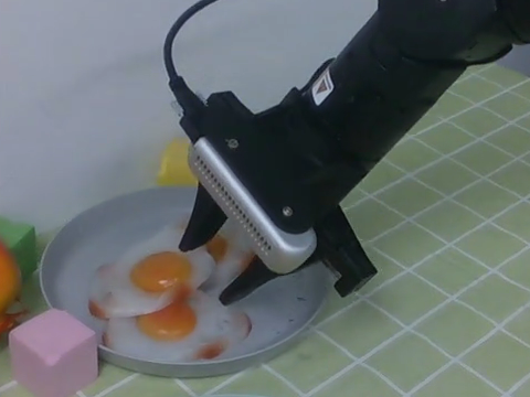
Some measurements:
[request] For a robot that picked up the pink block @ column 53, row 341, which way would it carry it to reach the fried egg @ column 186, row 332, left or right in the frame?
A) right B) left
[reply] A)
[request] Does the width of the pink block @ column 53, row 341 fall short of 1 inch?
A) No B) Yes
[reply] A)
